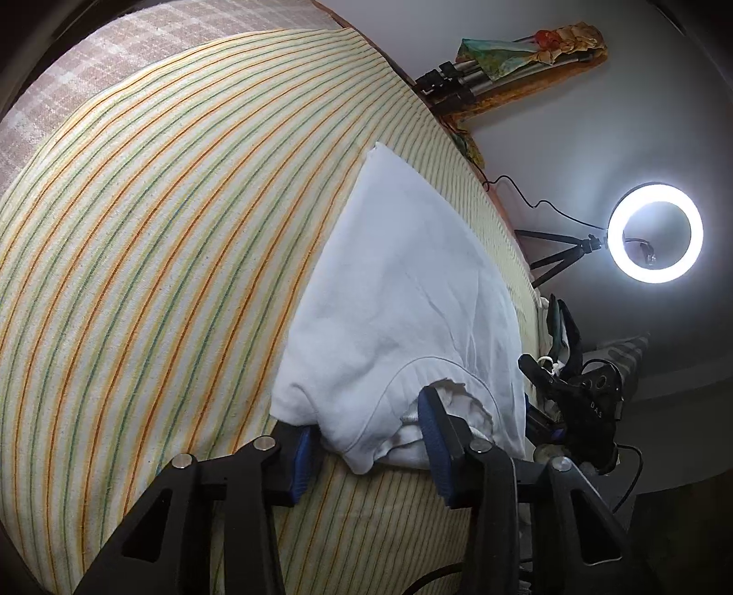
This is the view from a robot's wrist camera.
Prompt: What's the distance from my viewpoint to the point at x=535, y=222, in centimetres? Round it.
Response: The point at x=535, y=222 sits about 53 cm away.

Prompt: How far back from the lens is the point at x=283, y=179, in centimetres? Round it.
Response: 13 cm from the camera.

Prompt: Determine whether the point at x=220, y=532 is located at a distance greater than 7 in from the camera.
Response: No

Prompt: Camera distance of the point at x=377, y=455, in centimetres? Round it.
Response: The camera is 13 cm from the point at x=377, y=455.

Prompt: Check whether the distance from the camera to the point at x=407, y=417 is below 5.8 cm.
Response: No

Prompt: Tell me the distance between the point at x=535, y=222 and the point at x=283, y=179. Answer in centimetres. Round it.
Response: Just about 60 cm.

